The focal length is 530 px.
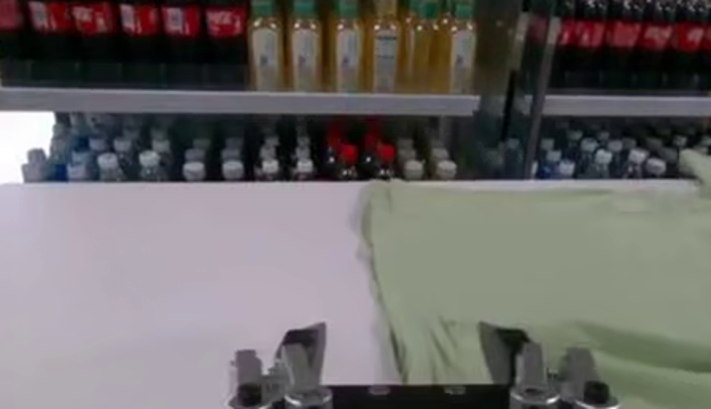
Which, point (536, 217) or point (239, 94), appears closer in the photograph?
point (536, 217)

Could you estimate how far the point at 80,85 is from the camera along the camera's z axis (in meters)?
0.921

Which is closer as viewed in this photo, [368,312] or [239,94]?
[368,312]

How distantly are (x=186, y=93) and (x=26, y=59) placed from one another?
27.0cm

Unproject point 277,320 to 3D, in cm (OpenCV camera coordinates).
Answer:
(-4.7, 7.0, 31.7)

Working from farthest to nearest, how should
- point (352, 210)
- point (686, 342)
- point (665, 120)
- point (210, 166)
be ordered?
point (665, 120) > point (210, 166) > point (352, 210) > point (686, 342)

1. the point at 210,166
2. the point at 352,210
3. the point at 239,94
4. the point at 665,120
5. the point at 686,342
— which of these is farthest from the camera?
the point at 665,120

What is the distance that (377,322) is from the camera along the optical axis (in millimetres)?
320

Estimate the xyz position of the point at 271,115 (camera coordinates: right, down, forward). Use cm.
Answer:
(-18.9, -20.0, 119.5)

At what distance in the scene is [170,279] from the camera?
1.144ft

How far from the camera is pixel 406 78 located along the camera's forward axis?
98.9 cm

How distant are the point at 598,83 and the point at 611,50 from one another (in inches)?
2.65

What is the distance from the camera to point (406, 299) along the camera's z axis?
0.338 m

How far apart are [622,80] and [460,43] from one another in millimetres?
359

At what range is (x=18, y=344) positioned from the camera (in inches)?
11.54

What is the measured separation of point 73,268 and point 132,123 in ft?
2.743

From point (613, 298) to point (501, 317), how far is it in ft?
0.280

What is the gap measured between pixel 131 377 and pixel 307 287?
117 mm

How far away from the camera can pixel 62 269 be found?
0.353 m

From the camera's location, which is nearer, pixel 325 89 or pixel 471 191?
pixel 471 191

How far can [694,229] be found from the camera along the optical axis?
0.433 m

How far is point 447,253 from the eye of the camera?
38.7cm

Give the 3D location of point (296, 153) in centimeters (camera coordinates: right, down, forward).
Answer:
(-12.0, -10.5, 109.1)
